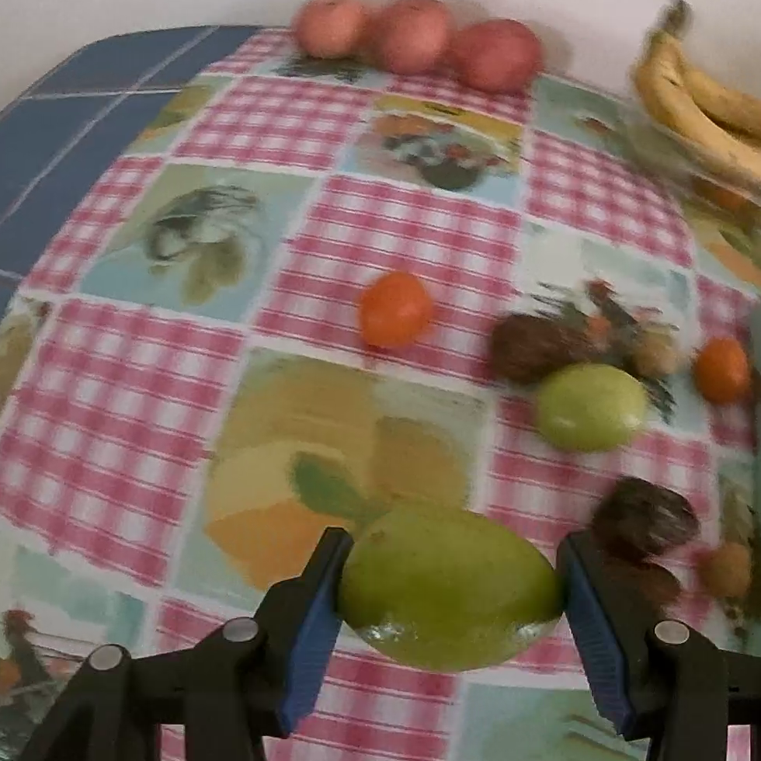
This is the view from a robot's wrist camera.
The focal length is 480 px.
In image terms, the vertical direction the small orange at pixel x=396, y=306 must move to reach the green fruit at pixel x=443, y=590 is down.
depth from camera, the small orange at pixel x=396, y=306 vs the green fruit at pixel x=443, y=590: farther
